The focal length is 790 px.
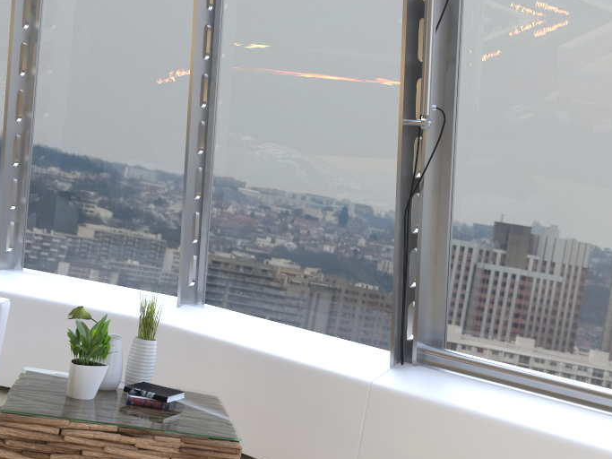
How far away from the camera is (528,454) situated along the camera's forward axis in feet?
11.6

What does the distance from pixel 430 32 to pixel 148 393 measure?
212 cm

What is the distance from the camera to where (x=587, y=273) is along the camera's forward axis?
382 cm

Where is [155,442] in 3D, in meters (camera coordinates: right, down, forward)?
(-0.60, 0.85, 3.17)

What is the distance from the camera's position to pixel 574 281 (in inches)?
152

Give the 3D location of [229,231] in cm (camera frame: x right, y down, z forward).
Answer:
(-50, 1, 517)

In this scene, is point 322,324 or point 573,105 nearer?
point 573,105

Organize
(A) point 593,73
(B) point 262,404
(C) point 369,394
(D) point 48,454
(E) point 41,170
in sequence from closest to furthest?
(D) point 48,454
(A) point 593,73
(C) point 369,394
(B) point 262,404
(E) point 41,170

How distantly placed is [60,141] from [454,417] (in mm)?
3134

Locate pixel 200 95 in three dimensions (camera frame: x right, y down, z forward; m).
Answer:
(-0.67, -0.86, 5.06)

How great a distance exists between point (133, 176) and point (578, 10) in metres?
2.97

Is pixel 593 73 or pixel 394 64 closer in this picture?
pixel 593 73

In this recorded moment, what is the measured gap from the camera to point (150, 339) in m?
3.89

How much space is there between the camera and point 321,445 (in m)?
4.16

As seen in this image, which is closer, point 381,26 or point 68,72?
point 381,26

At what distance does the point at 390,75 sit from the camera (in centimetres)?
429

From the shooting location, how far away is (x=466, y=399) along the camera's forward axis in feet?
12.6

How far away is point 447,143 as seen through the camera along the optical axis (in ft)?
13.5

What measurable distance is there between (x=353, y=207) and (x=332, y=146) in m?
0.37

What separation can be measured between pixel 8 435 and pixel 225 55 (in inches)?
108

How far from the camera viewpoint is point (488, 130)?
13.1 feet

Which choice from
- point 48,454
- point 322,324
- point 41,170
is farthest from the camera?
point 41,170

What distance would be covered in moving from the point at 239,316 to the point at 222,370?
0.55m
